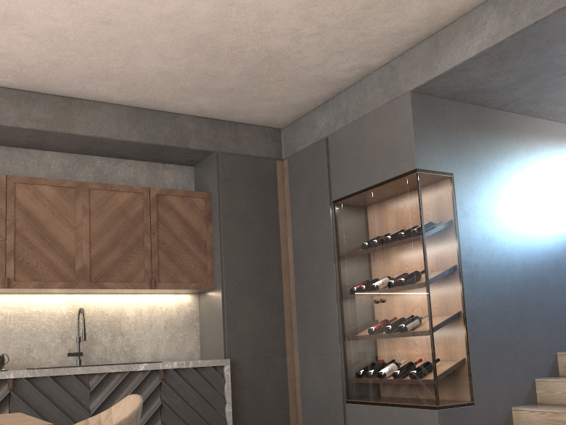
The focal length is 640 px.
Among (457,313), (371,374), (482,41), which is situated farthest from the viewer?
(371,374)

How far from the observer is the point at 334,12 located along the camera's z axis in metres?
4.10

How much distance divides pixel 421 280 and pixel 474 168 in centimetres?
100

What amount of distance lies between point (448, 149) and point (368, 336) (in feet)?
4.90

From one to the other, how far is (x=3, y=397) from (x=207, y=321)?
1855mm

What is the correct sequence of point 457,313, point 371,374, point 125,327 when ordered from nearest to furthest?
point 457,313 → point 371,374 → point 125,327

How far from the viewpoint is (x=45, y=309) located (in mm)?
5097

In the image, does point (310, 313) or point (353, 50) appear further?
point (310, 313)

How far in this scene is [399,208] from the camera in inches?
182

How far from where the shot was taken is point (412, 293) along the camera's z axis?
14.5 ft

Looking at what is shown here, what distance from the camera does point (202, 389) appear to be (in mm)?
5049

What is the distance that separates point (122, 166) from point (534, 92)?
3410 millimetres

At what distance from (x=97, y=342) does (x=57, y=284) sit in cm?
69

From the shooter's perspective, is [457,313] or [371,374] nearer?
[457,313]

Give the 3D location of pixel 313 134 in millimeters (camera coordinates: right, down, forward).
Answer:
(260, -668, 5627)

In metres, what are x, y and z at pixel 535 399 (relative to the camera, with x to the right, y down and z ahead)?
(1.84, 1.37, 4.63)

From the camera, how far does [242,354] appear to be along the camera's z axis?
536 cm

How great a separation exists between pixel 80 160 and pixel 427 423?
3.53 meters

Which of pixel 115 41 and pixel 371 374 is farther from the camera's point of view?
pixel 371 374

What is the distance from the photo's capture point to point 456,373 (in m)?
4.29

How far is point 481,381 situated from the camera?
4.39m

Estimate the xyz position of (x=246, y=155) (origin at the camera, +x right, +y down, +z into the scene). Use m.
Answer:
(-0.33, -0.51, 5.82)

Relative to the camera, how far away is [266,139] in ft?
19.6
